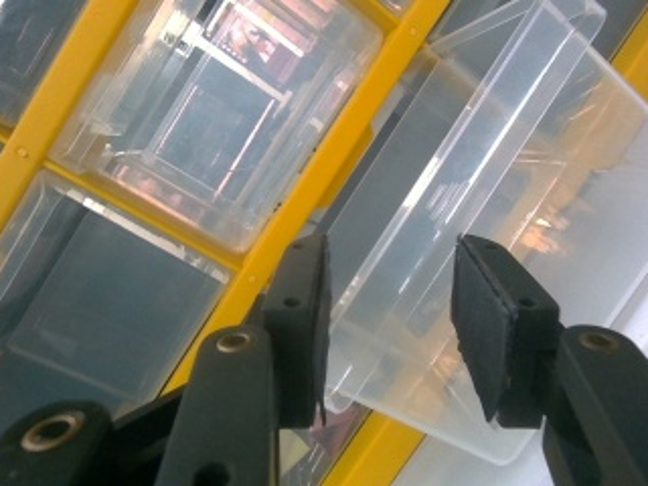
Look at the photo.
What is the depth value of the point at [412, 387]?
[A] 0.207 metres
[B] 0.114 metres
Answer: B
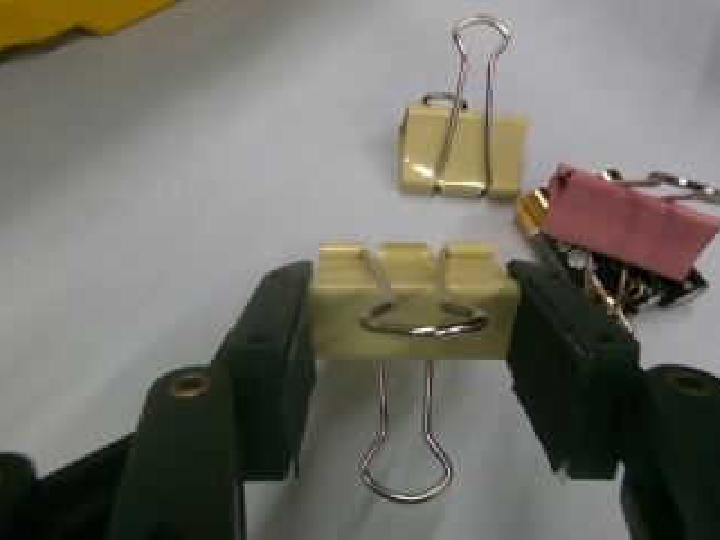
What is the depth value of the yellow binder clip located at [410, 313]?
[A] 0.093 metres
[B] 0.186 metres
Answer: A
